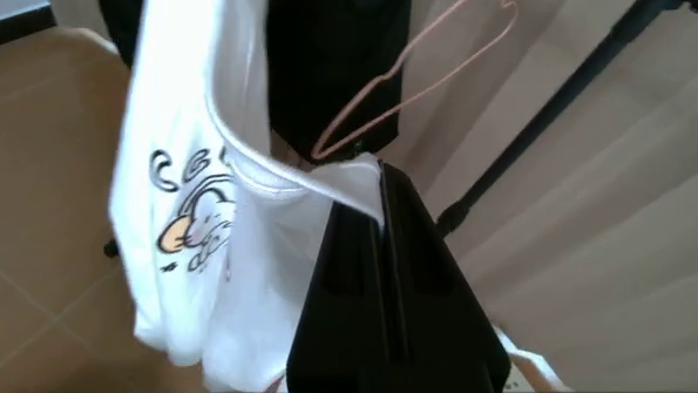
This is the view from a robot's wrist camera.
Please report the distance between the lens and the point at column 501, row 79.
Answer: 802 mm
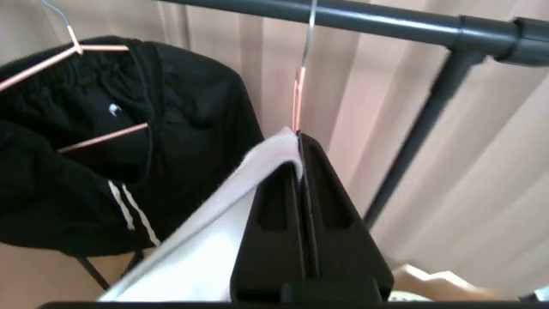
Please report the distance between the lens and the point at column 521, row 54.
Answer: 214 mm
